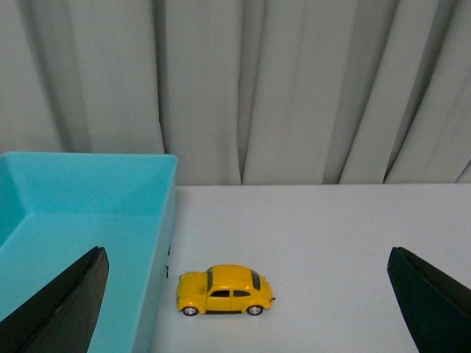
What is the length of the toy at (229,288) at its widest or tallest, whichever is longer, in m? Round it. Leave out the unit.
0.10
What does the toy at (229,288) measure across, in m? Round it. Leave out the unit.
0.05
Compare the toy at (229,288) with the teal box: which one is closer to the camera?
toy
